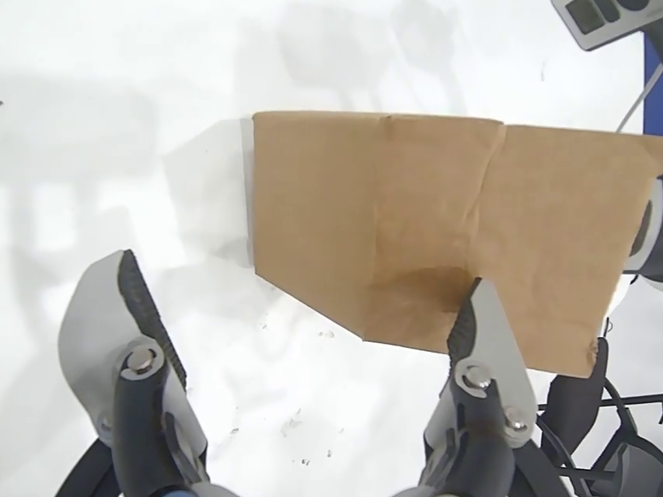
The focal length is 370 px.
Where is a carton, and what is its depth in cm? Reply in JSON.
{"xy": [447, 230], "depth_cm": 11.8}
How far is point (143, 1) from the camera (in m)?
0.15
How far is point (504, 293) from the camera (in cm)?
12.1
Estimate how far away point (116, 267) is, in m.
0.10
